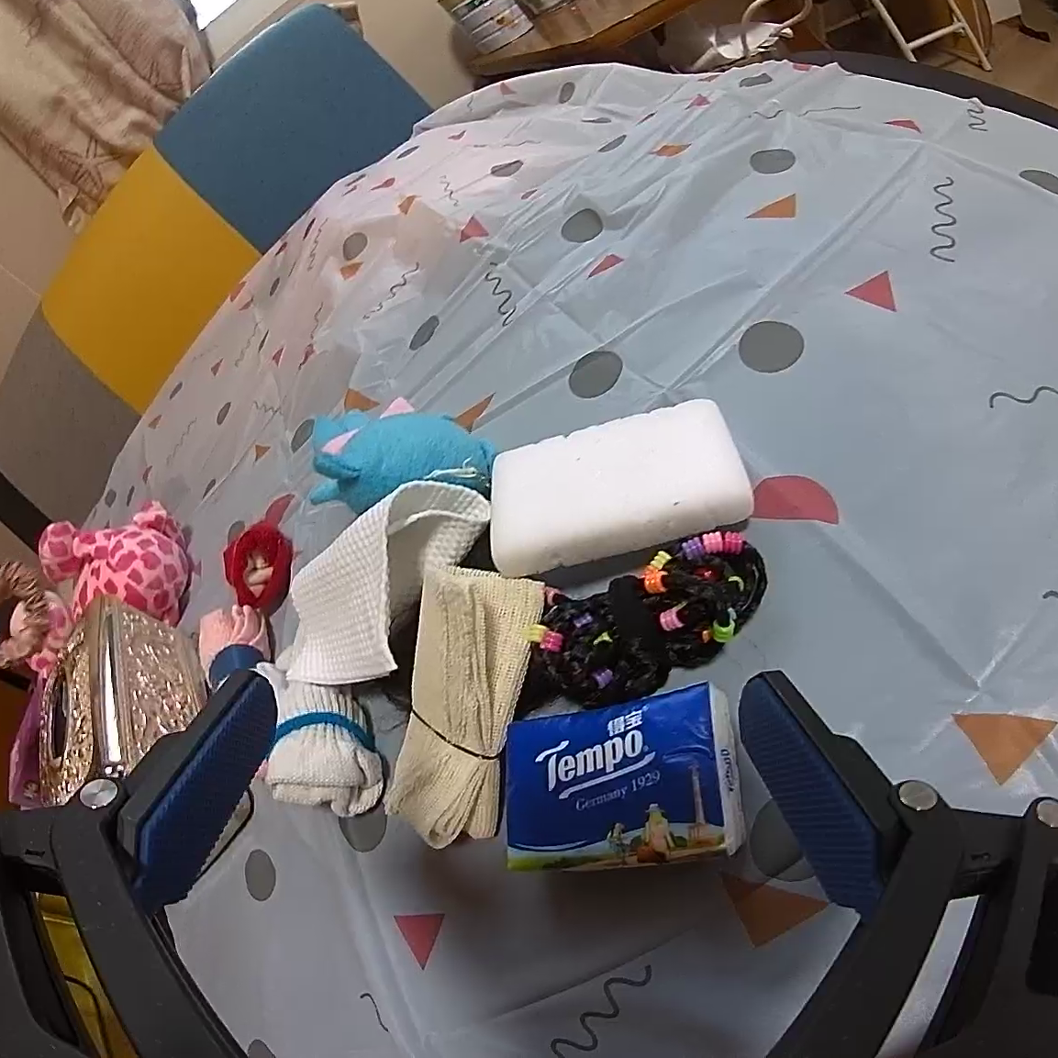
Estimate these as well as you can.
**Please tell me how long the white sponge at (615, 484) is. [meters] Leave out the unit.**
0.098

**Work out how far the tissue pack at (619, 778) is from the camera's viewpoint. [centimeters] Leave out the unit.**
15.2

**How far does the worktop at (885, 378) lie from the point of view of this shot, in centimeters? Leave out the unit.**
18.9

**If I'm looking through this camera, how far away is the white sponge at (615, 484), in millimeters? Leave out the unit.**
208

